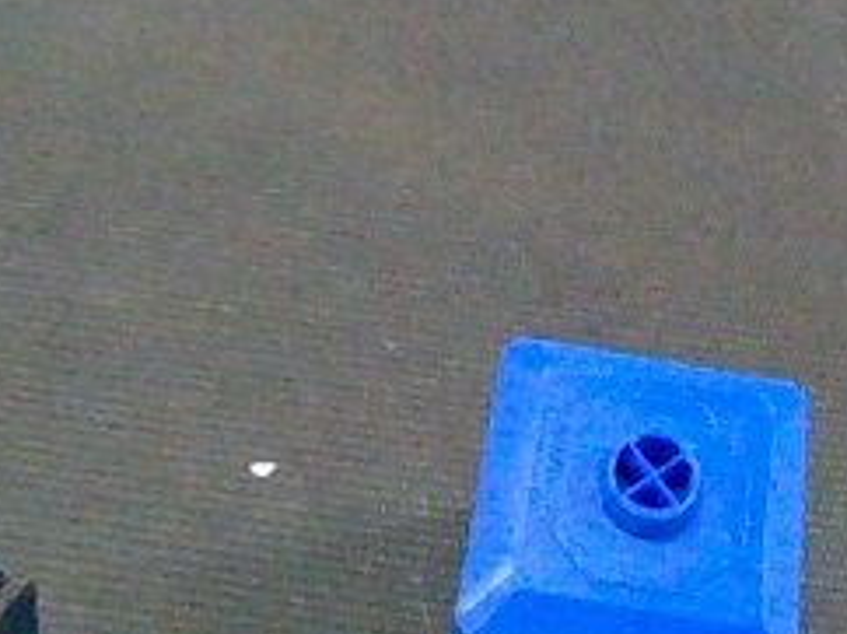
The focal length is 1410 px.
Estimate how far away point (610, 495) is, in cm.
18.3
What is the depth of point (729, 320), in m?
0.288
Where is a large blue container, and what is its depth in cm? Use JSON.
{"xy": [628, 621], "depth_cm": 17.9}
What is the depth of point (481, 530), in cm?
18.6
